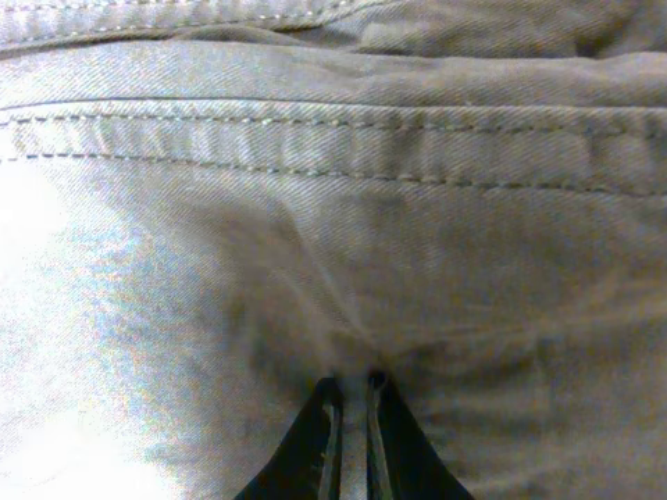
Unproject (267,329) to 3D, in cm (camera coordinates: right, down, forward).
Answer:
(-1.5, 1.8, 10.1)

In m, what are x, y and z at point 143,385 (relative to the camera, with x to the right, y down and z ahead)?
(-0.042, 0.030, 0.102)

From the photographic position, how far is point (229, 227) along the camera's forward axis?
0.10 meters

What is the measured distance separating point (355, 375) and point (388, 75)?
0.210 feet

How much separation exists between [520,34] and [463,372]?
0.245ft

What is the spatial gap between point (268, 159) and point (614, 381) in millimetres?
87

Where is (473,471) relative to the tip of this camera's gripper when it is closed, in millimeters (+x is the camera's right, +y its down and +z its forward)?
(27, 14, 3)

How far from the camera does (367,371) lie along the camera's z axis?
0.327ft

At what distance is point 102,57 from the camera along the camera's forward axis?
94 millimetres

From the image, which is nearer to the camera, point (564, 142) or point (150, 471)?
point (564, 142)

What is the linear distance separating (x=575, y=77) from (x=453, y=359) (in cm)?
6.4

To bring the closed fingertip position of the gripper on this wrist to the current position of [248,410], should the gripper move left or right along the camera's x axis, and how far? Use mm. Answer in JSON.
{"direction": "left", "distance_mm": 23}

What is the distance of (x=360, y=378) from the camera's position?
0.326 ft

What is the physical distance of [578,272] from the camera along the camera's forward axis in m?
0.09

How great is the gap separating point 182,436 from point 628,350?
0.10 metres

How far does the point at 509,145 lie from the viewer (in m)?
0.09

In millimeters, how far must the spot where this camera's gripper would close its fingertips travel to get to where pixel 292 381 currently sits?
15

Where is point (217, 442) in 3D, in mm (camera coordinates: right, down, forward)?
(-26, 43, 102)

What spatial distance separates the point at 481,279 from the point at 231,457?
0.223 ft

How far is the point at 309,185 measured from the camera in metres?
0.09

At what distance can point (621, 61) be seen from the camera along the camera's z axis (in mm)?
92

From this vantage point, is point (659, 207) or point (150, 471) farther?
point (150, 471)

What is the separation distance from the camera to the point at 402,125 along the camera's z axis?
0.283 feet
